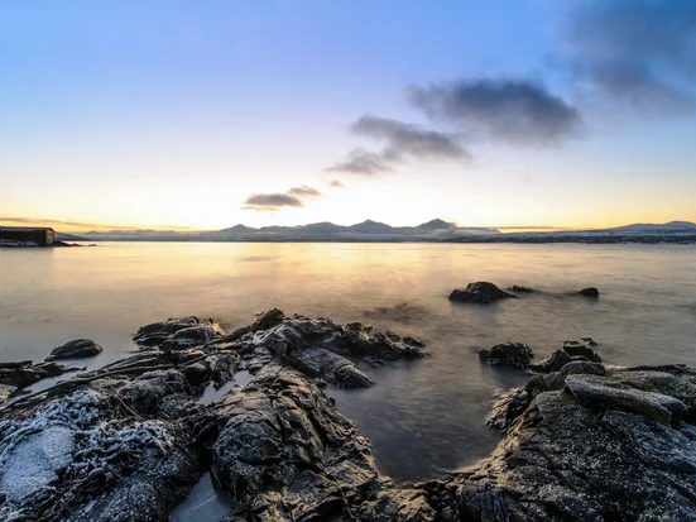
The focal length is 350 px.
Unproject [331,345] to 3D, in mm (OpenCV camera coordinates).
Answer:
(-508, 2540, 10492)

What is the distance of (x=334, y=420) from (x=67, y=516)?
12.5 ft

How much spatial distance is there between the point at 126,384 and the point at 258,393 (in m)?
2.52

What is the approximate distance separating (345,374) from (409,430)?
2448 mm

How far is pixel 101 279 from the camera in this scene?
27.1 metres

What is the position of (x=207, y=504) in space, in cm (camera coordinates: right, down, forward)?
(-164, 285, 405)

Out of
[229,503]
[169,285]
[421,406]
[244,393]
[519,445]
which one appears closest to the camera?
[229,503]

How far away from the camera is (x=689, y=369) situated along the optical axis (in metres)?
6.86

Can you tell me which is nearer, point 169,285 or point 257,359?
point 257,359

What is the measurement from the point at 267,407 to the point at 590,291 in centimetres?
2355

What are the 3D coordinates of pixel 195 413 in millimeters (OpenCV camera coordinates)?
(-2587, 2587, 5852)

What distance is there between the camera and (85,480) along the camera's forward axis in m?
3.81

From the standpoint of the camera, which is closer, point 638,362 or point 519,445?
point 519,445

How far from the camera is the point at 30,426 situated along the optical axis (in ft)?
14.4

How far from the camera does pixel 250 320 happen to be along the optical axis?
15413mm

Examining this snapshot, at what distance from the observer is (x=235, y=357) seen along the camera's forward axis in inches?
357

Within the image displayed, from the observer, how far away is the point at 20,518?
3.34 metres

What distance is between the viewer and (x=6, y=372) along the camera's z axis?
7.56m

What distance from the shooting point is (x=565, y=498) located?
379cm

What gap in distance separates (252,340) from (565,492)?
845 centimetres

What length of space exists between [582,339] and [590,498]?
35.7 ft

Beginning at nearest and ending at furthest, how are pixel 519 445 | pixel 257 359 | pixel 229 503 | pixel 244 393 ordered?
1. pixel 229 503
2. pixel 519 445
3. pixel 244 393
4. pixel 257 359
